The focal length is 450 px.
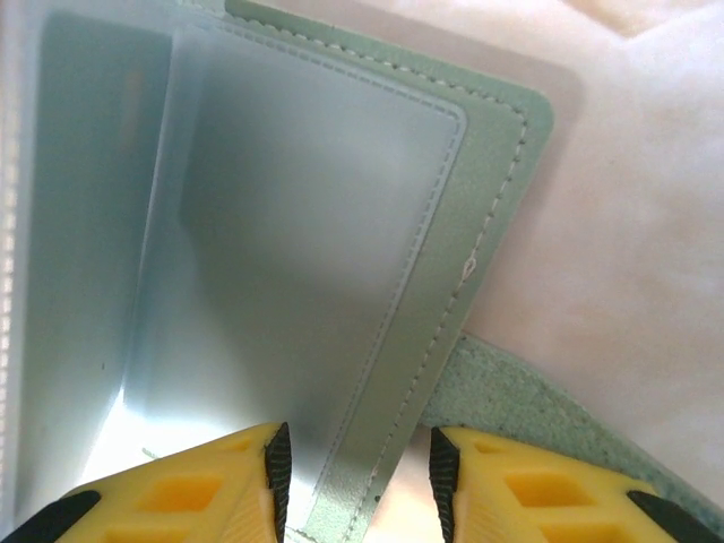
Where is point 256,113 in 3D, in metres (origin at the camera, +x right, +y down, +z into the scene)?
(-0.020, -0.031, 0.085)

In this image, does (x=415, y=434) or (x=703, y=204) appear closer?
(x=703, y=204)

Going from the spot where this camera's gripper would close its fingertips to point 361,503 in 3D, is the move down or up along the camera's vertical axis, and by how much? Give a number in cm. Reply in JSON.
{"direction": "down", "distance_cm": 1.7}

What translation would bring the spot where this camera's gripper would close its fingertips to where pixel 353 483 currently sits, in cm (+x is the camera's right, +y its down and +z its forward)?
(-0.3, 1.2, 0.8)

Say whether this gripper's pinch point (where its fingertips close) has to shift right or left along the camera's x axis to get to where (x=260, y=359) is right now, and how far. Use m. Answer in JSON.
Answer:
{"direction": "left", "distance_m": 0.023}

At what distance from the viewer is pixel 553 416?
0.082m

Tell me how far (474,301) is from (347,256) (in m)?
0.026

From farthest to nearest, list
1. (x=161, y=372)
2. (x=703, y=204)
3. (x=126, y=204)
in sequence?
(x=161, y=372) → (x=126, y=204) → (x=703, y=204)

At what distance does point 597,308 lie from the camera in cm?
7.6

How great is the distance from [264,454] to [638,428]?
6.7 cm

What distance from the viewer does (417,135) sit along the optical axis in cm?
7.8

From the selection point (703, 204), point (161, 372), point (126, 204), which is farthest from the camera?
point (161, 372)

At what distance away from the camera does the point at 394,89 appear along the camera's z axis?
0.253 feet

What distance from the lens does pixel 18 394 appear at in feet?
0.242

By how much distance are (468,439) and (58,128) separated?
8.3 centimetres

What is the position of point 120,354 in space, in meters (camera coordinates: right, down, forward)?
(-0.058, 0.019, 0.107)

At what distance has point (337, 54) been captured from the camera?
0.078m

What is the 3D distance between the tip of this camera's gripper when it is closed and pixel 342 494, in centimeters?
1.9

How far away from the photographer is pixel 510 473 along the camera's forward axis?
0.069 metres

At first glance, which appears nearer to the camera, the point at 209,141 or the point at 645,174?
the point at 645,174

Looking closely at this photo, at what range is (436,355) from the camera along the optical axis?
0.286 ft

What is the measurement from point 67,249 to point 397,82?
6.3 centimetres

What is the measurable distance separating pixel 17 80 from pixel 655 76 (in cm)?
8.8

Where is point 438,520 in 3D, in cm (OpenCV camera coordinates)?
(1.7, 5.5, 9.9)

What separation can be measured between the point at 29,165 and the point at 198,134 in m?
0.034

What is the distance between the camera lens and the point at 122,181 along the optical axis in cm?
8.4
